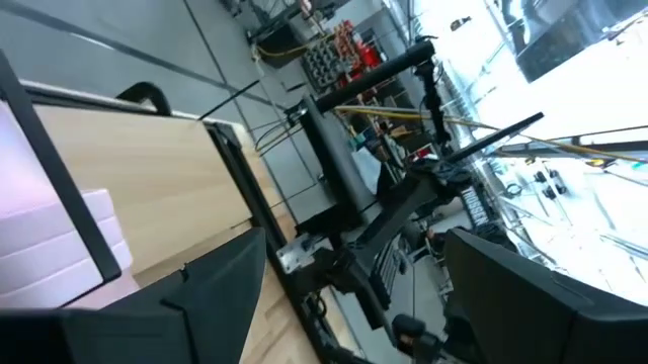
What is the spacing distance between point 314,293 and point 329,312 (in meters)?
0.123

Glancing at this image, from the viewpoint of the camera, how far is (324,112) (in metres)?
1.063

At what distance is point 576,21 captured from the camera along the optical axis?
2598 millimetres

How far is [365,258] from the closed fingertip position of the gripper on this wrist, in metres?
0.532

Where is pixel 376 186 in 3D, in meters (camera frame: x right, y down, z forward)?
(0.176, 0.005, 1.175)

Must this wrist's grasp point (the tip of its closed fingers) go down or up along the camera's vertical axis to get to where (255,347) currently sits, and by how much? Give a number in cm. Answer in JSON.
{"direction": "down", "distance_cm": 23.4}

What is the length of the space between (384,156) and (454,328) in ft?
2.938

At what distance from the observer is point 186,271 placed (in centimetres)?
7.4

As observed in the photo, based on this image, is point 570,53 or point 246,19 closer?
point 570,53

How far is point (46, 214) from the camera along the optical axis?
0.740 ft

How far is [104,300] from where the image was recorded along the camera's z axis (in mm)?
274

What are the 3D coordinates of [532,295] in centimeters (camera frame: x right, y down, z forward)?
(4.2, 2.3, 6.7)

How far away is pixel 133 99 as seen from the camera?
51.2 centimetres

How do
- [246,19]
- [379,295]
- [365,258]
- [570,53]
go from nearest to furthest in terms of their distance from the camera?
[365,258] < [379,295] < [570,53] < [246,19]

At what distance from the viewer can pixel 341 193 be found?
37.99 inches

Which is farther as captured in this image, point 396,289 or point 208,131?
point 396,289

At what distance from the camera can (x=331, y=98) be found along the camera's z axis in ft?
3.420

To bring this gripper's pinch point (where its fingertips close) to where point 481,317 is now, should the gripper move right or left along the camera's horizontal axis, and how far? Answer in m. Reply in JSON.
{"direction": "right", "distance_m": 0.030}

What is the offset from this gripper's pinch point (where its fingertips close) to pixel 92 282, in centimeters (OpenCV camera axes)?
(-19.2, 5.7, 14.2)

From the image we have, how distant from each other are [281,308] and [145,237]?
1.078ft

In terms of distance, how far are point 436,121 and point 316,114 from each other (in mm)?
425

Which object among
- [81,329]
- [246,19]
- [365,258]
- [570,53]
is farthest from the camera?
[246,19]

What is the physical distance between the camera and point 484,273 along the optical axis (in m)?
0.083

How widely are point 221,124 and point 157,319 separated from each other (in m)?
0.708

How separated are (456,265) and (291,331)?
0.579 meters

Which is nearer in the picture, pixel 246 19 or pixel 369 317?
pixel 369 317

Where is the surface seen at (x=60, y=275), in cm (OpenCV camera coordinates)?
(-18.8, 6.4, 22.8)
